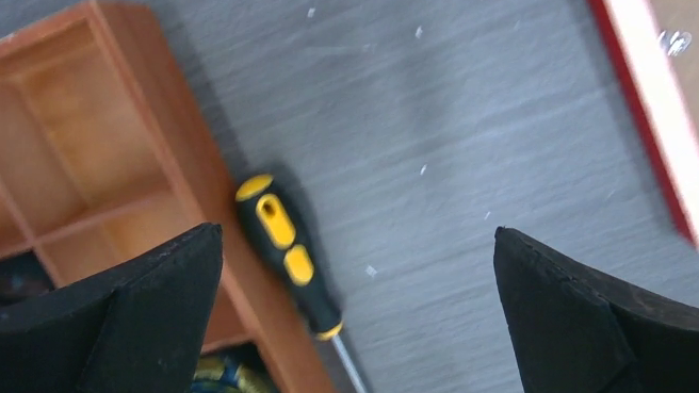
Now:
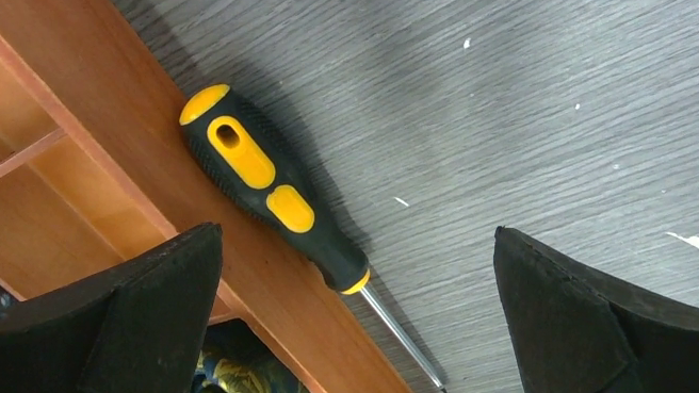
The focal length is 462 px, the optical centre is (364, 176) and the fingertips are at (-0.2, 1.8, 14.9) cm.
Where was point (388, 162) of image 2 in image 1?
[365, 241]
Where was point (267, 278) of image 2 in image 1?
[273, 316]
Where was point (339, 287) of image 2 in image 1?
[320, 329]
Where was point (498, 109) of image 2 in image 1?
[439, 211]
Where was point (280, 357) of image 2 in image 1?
[274, 378]
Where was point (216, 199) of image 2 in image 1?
[249, 256]
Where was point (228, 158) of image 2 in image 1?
[266, 224]
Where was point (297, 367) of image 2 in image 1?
[285, 388]
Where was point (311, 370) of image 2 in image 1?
[295, 391]
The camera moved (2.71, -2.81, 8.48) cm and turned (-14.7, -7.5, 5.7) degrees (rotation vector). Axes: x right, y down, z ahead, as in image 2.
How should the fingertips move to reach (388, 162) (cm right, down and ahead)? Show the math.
In image 1: (365, 241)
Lens distortion: small
Corrected for the turn = (365, 241) rotated by (14.7, 7.5, -5.7) degrees = (427, 118)
Disparity in y = 118 - 162 = -44 px
Pixels from centre = 118 - 176 = -58 px
Depth = (focal length · move down - pixels from centre · move ahead) / disparity = (462 · (-2.81) - (-58) · 8.48) / (-44) = (-1298.22 - (-491.84)) / (-44) = -806.38 / (-44) = 18.3 cm
Right of the camera = (x - centre x) · depth / focal length = (388 - 364) · 18.3 / 462 = 1.0 cm
Down from the camera = (y - centre y) · depth / focal length = (162 - 176) · 18.3 / 462 = -0.6 cm
From the fingertips = (right, down, depth) - fingertips = (1.0, -0.6, 18.3) - (-0.2, 1.8, 14.9) = (1.2, -2.4, 3.4) cm
If I closed now, would that point be between the fingertips? no
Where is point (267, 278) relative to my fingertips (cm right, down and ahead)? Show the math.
In image 1: (273, 316)
Lens distortion: small
Corrected for the turn = (273, 316) rotated by (14.7, 7.5, -5.7) degrees = (345, 197)
Disparity in y = 197 - 278 = -81 px
Pixels from centre = 197 - 176 = 21 px
Depth = (focal length · move down - pixels from centre · move ahead) / disparity = (462 · (-2.81) - 21 · 8.48) / (-81) = (-1298.22 - 178.08) / (-81) = -1476.3 / (-81) = 18.2 cm
Right of the camera = (x - centre x) · depth / focal length = (267 - 364) · 18.2 / 462 = -3.8 cm
Down from the camera = (y - centre y) · depth / focal length = (278 - 176) · 18.2 / 462 = 4.0 cm
From the fingertips = (right, down, depth) - fingertips = (-3.8, 4.0, 18.2) - (-0.2, 1.8, 14.9) = (-3.6, 2.2, 3.3) cm
If I closed now, would that point be between the fingertips? no
